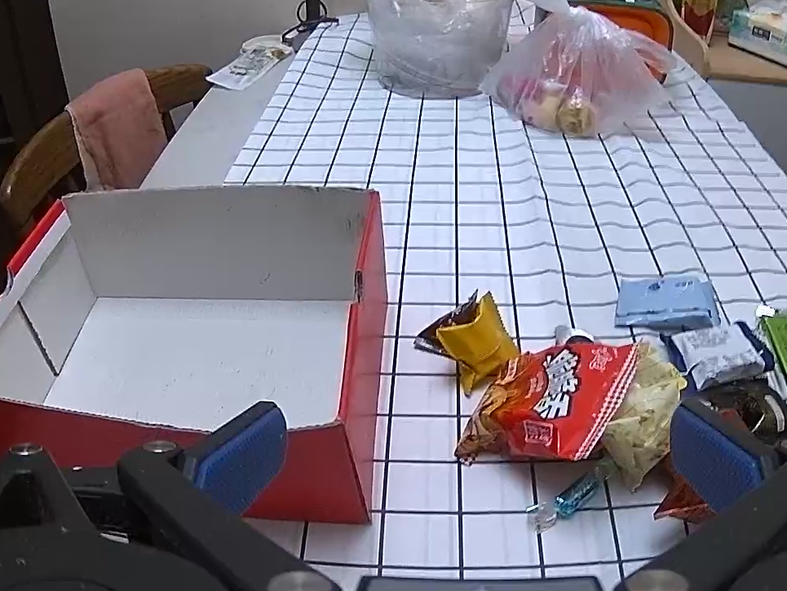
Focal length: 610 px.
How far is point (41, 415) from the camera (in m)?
0.265
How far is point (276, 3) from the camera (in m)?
1.081
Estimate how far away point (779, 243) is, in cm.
59.0
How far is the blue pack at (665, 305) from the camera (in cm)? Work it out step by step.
Actual span ≈ 8.6 cm
Edge pixels: (615, 312), (716, 298)
Apparent span = √((716 - 615)² + (312 - 298)²) = 102 px
Distance from the camera = focal length × actual span / apparent span = 610 × 8.6 / 102 = 51.4 cm
